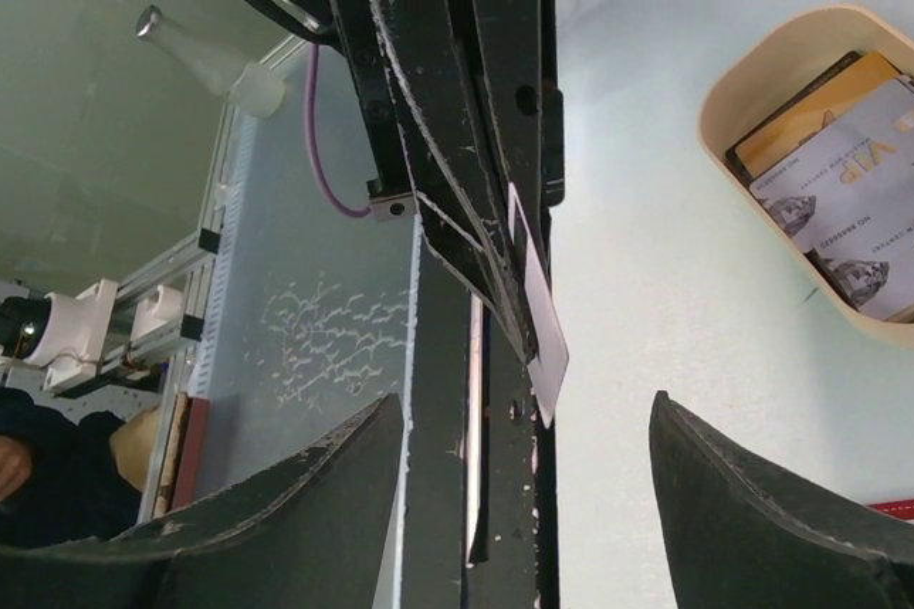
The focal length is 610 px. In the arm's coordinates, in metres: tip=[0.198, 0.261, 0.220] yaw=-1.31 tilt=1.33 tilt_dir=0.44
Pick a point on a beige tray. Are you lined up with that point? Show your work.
Beige tray: pixel (836, 29)
Spot straight below the gripper: (770, 501)
Error right in the image ≈ 0.080 m
Error up in the image ≈ 0.237 m
Image right, in the arm's axes = (cos(yaw), sin(yaw)) = (cos(-1.31), sin(-1.31)) = (0.258, -0.966)
Image up, in the arm's axes = (-sin(yaw), cos(yaw)) = (0.966, 0.258)
Move = error right × image right + error up × image up = 0.080 × (0.258, -0.966) + 0.237 × (0.966, 0.258) = (0.250, -0.016) m
Target = tip + move = (0.198, 0.261) + (0.250, -0.016) = (0.448, 0.245) m
Length of the move = √(0.250² + (-0.016)²) = 0.251 m
Lined up (within 0.02 m)? 0.251 ≥ 0.02, so no
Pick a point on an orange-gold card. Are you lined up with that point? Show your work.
Orange-gold card: pixel (811, 114)
Spot straight below the gripper: (770, 501)
Error right in the image ≈ 0.057 m
Error up in the image ≈ 0.200 m
Image right, in the arm's axes = (cos(yaw), sin(yaw)) = (cos(-1.31), sin(-1.31)) = (0.258, -0.966)
Image up, in the arm's axes = (-sin(yaw), cos(yaw)) = (0.966, 0.258)
Move = error right × image right + error up × image up = 0.057 × (0.258, -0.966) + 0.200 × (0.966, 0.258) = (0.208, -0.003) m
Target = tip + move = (0.198, 0.261) + (0.208, -0.003) = (0.406, 0.258) m
Length of the move = √(0.208² + (-0.003)²) = 0.208 m
Lined up (within 0.02 m)? 0.208 ≥ 0.02, so no
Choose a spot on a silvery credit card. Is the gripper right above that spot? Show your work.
Silvery credit card: pixel (890, 138)
Spot straight below the gripper: (770, 501)
Error right in the image ≈ 0.091 m
Error up in the image ≈ 0.162 m
Image right, in the arm's axes = (cos(yaw), sin(yaw)) = (cos(-1.31), sin(-1.31)) = (0.258, -0.966)
Image up, in the arm's axes = (-sin(yaw), cos(yaw)) = (0.966, 0.258)
Move = error right × image right + error up × image up = 0.091 × (0.258, -0.966) + 0.162 × (0.966, 0.258) = (0.180, -0.046) m
Target = tip + move = (0.198, 0.261) + (0.180, -0.046) = (0.378, 0.215) m
Length of the move = √(0.180² + (-0.046)²) = 0.186 m
Lined up (within 0.02 m)? 0.186 ≥ 0.02, so no
